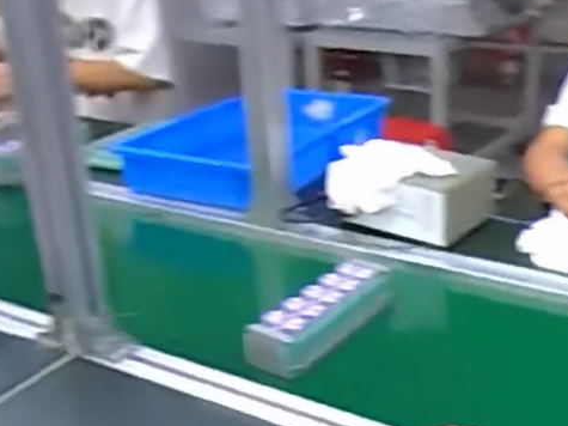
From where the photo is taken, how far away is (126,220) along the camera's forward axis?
1218 mm

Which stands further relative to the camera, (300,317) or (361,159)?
(361,159)

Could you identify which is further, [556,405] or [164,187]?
[164,187]

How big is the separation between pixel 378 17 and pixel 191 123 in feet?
5.313

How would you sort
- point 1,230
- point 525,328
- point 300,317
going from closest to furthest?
point 300,317 → point 525,328 → point 1,230

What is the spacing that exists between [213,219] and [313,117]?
0.425 metres

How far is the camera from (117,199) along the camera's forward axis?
4.192 feet

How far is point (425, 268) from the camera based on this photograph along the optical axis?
100.2 cm

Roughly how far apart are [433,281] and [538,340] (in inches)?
5.76

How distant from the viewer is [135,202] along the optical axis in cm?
125.2

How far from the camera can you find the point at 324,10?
2.852 m

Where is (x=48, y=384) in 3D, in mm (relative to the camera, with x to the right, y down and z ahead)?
(-226, 165, 831)

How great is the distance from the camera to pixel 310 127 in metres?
1.536

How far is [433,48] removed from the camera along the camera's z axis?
2795mm

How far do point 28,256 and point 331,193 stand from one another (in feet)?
1.669

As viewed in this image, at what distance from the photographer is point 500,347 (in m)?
1.021

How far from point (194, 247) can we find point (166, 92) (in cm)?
57.8

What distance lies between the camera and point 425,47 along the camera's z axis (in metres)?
2.809

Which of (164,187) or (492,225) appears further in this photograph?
(164,187)

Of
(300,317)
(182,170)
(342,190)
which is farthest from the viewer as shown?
(182,170)

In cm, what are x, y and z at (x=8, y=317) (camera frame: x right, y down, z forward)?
(-29.1, 11.1, 91.9)

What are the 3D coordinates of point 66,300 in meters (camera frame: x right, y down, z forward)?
(-0.212, 0.086, 0.841)

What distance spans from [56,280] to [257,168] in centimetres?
42.4
